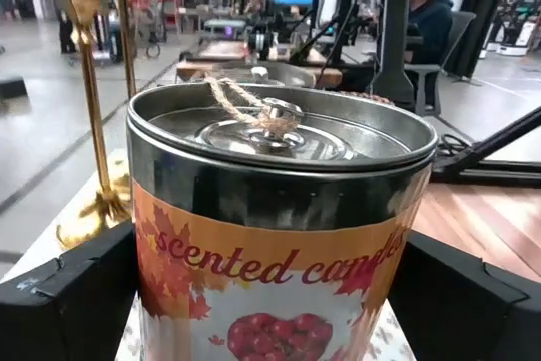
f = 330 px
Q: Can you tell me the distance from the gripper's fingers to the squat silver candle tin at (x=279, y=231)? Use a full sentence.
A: The distance from the fingertips to the squat silver candle tin at (x=279, y=231) is 51 millimetres.
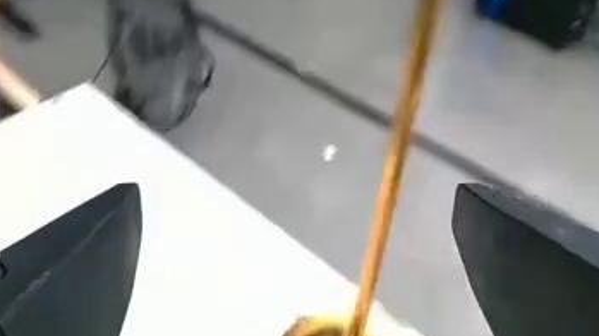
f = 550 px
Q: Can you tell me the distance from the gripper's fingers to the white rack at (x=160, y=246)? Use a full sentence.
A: The distance from the fingertips to the white rack at (x=160, y=246) is 212 millimetres.
